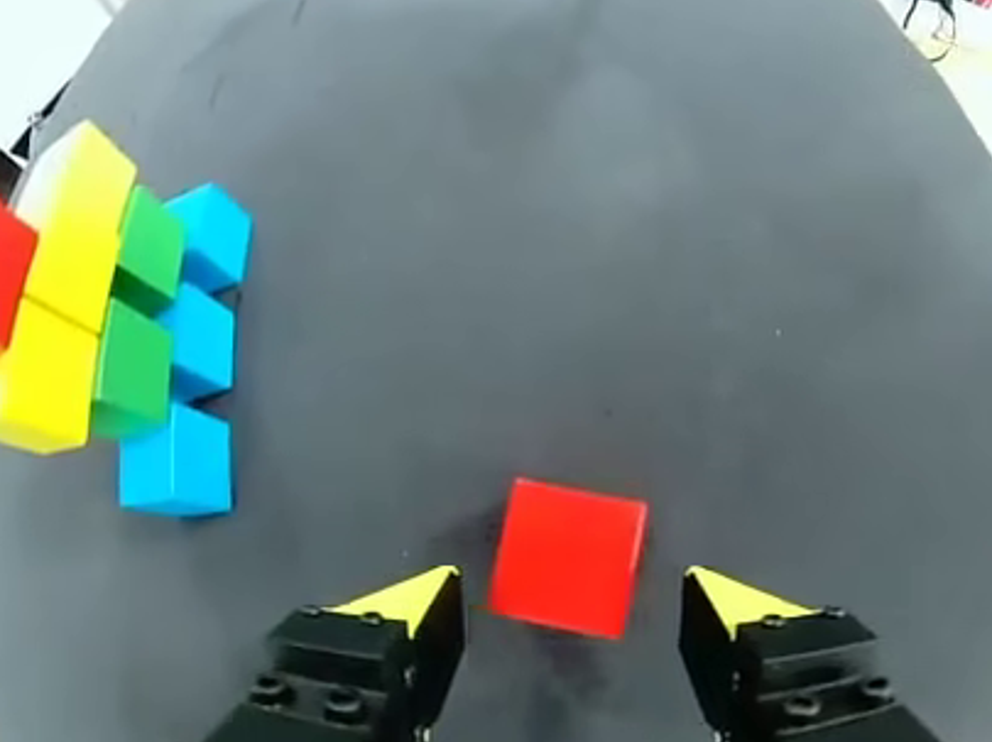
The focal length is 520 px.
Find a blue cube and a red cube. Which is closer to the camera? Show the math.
Blue cube: pixel (216, 228), depth: about 15.0 cm
Red cube: pixel (564, 566), depth: about 10.5 cm
Comparison: 10.5 < 15.0
Closer: red cube
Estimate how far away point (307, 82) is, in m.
0.200
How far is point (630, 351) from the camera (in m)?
0.149
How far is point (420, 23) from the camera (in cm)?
20.5
